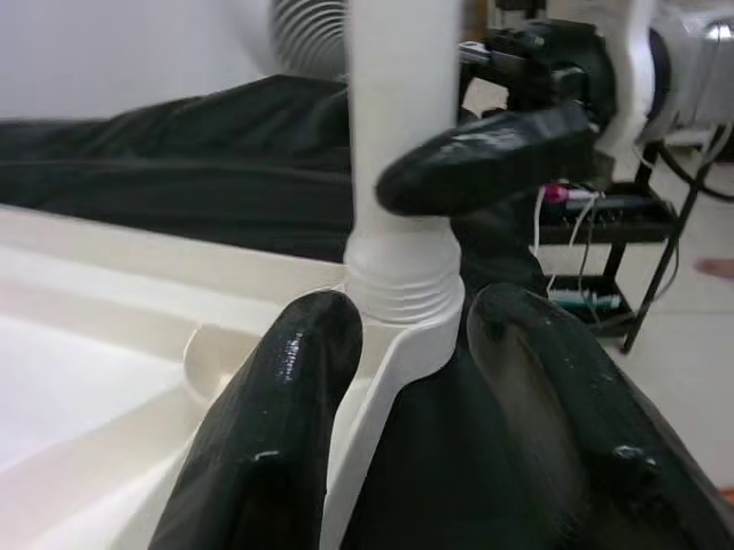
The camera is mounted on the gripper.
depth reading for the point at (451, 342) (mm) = 223
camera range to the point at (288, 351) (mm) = 71
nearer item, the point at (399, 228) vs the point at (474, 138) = point at (474, 138)
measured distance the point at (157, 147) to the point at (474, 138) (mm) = 399
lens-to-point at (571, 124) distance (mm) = 159
